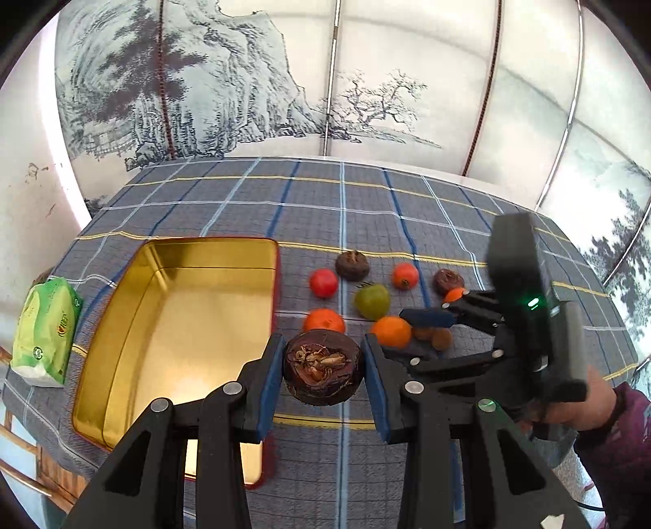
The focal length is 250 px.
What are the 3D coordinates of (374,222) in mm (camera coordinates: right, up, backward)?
(82, 86, -391)

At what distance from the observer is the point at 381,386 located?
0.081 m

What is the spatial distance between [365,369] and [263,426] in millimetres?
54

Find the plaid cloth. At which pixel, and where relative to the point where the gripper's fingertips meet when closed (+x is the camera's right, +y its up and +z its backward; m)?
(366, 211), offset (0.073, 0.145, -0.285)

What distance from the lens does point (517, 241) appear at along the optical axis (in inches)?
3.74

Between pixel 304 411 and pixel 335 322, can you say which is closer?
pixel 304 411

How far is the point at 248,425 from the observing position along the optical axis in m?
0.064

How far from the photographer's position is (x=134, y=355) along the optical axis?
200 millimetres

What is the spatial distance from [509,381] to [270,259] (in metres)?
0.259

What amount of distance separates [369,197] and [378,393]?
42.5 cm

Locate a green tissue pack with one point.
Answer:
[42, 331]

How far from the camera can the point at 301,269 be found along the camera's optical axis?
30.7cm

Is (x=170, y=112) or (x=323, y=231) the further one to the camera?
(x=170, y=112)

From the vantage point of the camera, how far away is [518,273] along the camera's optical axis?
8.7 cm

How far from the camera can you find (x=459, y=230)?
408 millimetres

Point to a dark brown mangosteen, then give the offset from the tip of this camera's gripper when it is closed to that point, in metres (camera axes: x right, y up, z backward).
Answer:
[323,368], offset (0.000, -0.004, 0.030)

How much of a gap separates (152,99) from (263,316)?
75.6cm

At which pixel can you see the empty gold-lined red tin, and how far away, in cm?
(179, 321), 23.9 cm

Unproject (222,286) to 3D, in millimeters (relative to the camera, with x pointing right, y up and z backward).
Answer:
(-119, -11, -278)

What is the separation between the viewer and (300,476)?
15.0 centimetres

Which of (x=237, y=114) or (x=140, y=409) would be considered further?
(x=237, y=114)
